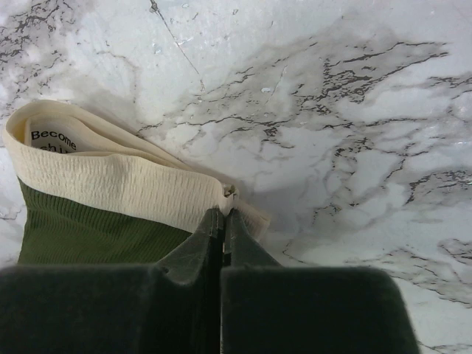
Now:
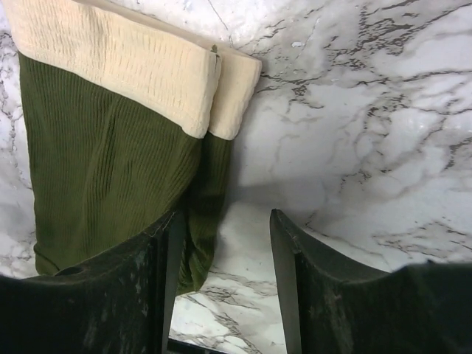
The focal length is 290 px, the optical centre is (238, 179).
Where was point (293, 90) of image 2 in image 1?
[264, 131]
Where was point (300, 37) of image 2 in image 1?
[269, 84]
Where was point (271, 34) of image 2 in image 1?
[240, 79]
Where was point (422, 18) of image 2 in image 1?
[379, 72]
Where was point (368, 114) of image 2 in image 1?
[335, 154]
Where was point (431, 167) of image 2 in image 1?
[394, 202]
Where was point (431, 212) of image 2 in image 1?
[396, 241]
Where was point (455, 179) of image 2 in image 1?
[416, 212]
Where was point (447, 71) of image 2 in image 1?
[404, 119]
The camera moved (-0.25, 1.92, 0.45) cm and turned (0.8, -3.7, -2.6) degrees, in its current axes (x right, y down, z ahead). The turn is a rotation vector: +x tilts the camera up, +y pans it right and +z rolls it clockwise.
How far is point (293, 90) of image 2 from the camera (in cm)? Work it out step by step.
In image 1: (264, 131)
Lens distortion: small
With the camera's turn undone = (264, 131) rotated by (-0.8, 3.7, 2.6) degrees = (285, 136)
Shift in y = 136 - 90 = 46 px
Pixels from centre = 136 - 179 = -43 px
Depth = (focal length * move down - pixels from centre * move ahead) / shift = (290 * 1.92 - (-43) * 0.45) / 46 = (556.8 - (-19.35)) / 46 = 576.15 / 46 = 12.5 cm
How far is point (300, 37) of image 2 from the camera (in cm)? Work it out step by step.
In image 1: (269, 84)
Lens distortion: small
With the camera's turn undone = (269, 84) rotated by (-0.8, 3.7, 2.6) degrees = (292, 90)
Shift in y = 90 - 37 = 53 px
Pixels from centre = 90 - 179 = -89 px
Depth = (focal length * move down - pixels from centre * move ahead) / shift = (290 * 1.92 - (-89) * 0.45) / 53 = (556.8 - (-40.05)) / 53 = 596.85 / 53 = 11.3 cm
